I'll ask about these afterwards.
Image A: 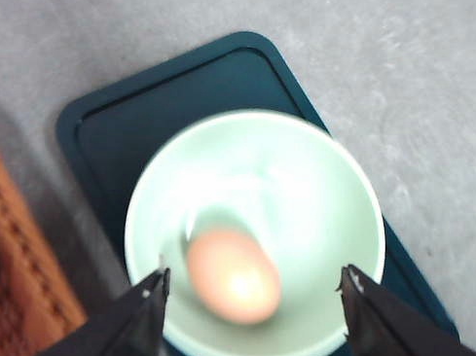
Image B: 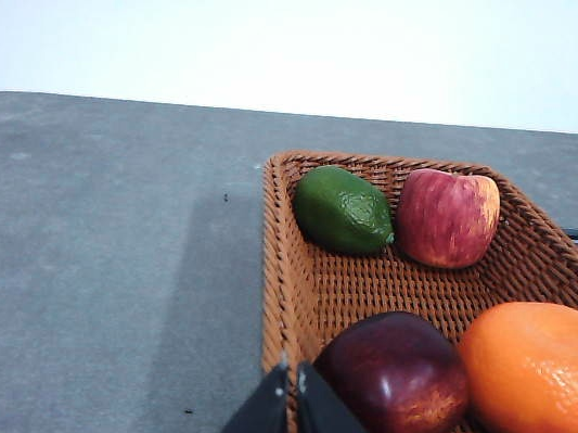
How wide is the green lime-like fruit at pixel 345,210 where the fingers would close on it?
about 2.3 inches
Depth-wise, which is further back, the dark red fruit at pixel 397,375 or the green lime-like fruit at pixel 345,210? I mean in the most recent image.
the green lime-like fruit
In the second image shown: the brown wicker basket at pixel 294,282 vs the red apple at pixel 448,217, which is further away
the red apple
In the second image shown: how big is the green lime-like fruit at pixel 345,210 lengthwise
about 3.3 inches
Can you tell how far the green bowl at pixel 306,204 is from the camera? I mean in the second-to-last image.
about 11.4 inches
